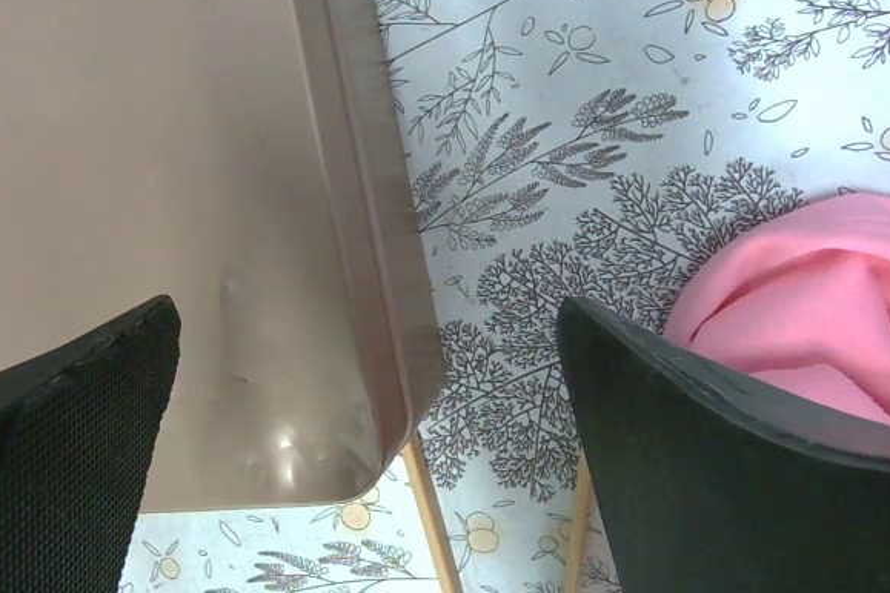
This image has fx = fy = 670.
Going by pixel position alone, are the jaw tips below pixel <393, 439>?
No
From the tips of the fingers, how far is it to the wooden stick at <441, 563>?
About 13.5 cm
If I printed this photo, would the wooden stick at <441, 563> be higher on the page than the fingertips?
No
